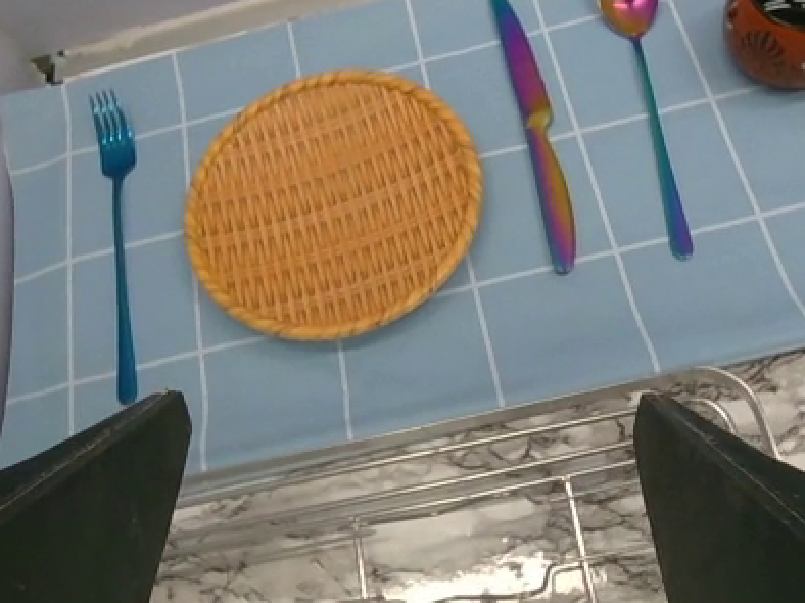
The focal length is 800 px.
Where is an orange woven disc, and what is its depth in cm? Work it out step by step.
Position in the image: (336, 201)
Endpoints: (229, 310), (439, 101)
Size in pixels = √((439 − 229)² + (310 − 101)²) = 296 px
Real size ≈ 17.5 cm
Depth = focal length × real size ÷ size in pixels = 800 × 17.5 ÷ 296 = 47.3 cm
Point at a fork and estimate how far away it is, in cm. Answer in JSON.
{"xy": [117, 146], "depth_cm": 52.9}
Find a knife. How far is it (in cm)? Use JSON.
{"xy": [526, 78], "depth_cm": 50.1}
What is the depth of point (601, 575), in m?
0.391
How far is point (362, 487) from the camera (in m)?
0.425
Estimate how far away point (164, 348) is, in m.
0.472
